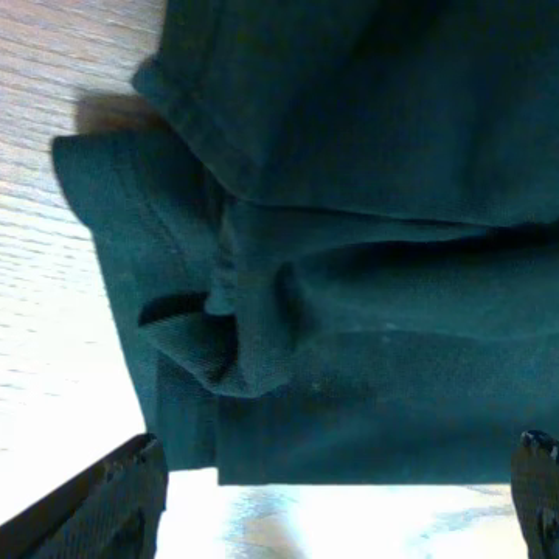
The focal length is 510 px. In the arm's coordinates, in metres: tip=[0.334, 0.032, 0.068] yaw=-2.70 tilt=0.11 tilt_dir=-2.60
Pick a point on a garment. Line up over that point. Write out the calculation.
Garment: pixel (463, 232)
Where the gripper would land: (317, 311)
Gap right in the image ~ 0.037 m
Gap up in the image ~ 0.028 m
Image right, in the arm's axes = (cos(yaw), sin(yaw)) = (cos(-2.70), sin(-2.70)) = (-0.904, -0.427)
Image up, in the arm's axes = (-sin(yaw), cos(yaw)) = (0.427, -0.904)
Move = gap right * image right + gap up * image up = 0.037 * (-0.904, -0.427) + 0.028 * (0.427, -0.904) = (-0.021, -0.041) m
Target = tip + move = (0.334, 0.032) + (-0.021, -0.041) = (0.313, -0.009) m
Length of the move = sqrt((-0.021)**2 + (-0.041)**2) = 0.046 m
Lined up before moving (within 0.02 m)? 0.046 >= 0.02, so no
